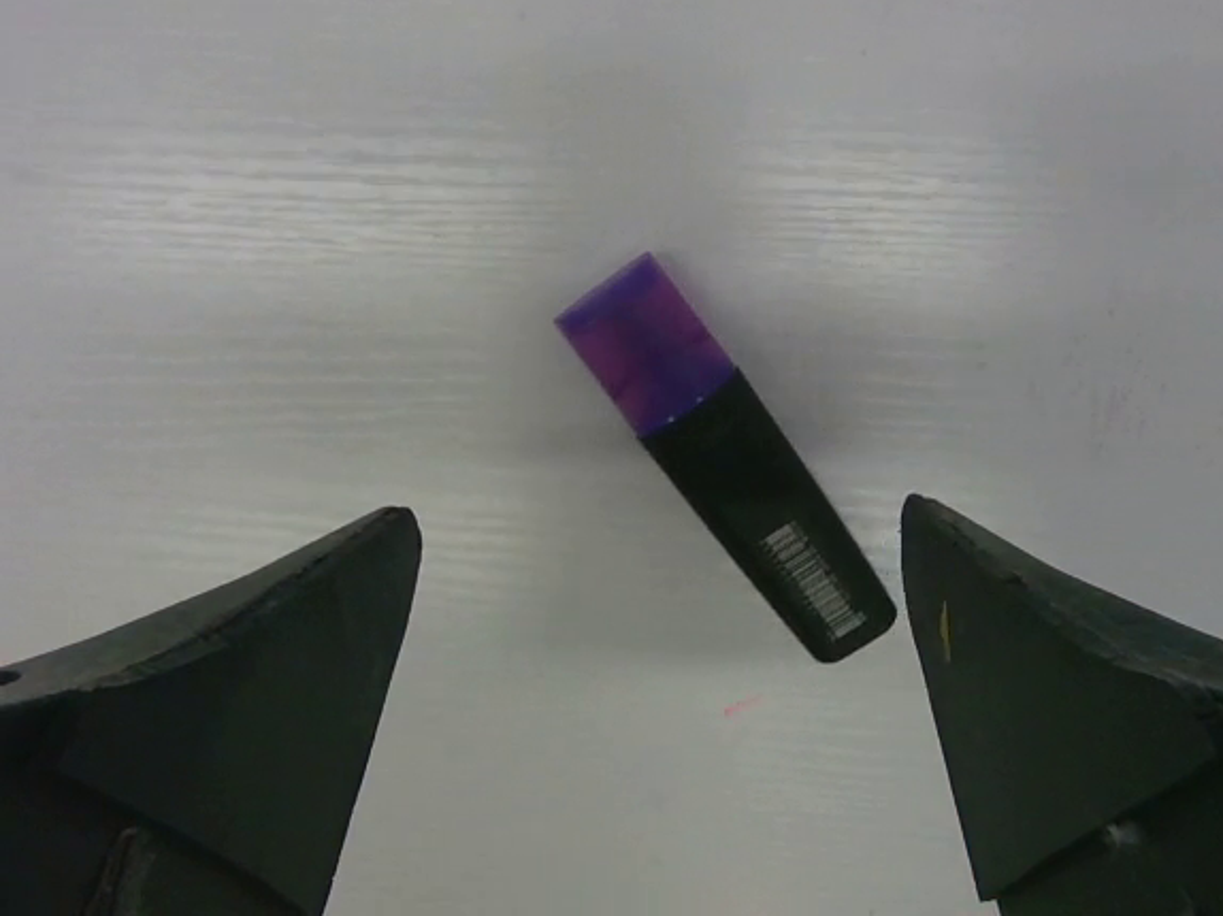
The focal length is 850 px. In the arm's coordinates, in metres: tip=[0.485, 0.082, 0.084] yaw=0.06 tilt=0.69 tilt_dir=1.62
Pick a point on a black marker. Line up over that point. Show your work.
Black marker: at (674, 384)
Spot straight below the gripper: (661, 463)
Offset right in the picture ≈ 0.003 m
Offset up in the picture ≈ 0.019 m
Picture right, in the arm's axes = (cos(yaw), sin(yaw)) = (cos(0.06), sin(0.06)) = (0.998, 0.060)
Picture up, in the arm's axes = (-sin(yaw), cos(yaw)) = (-0.060, 0.998)
Move = offset right · picture right + offset up · picture up = 0.003 · (0.998, 0.060) + 0.019 · (-0.060, 0.998) = (0.002, 0.019) m
Target = tip + move = (0.485, 0.082) + (0.002, 0.019) = (0.487, 0.101) m
Distance to move = √(0.002² + 0.019²) = 0.019 m
Lined up before moving (within 0.02 m)? 0.019 < 0.02, so yes
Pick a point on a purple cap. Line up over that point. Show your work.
Purple cap: at (631, 329)
Spot straight below the gripper: (661, 463)
Offset right in the picture ≈ -0.006 m
Offset up in the picture ≈ 0.030 m
Picture right, in the arm's axes = (cos(yaw), sin(yaw)) = (cos(0.06), sin(0.06)) = (0.998, 0.060)
Picture up, in the arm's axes = (-sin(yaw), cos(yaw)) = (-0.060, 0.998)
Move = offset right · picture right + offset up · picture up = -0.006 · (0.998, 0.060) + 0.030 · (-0.060, 0.998) = (-0.008, 0.030) m
Target = tip + move = (0.485, 0.082) + (-0.008, 0.030) = (0.477, 0.112) m
Distance to move = √((-0.008)² + 0.030²) = 0.031 m
Lined up before moving (within 0.02 m)? 0.031 ≥ 0.02, so no
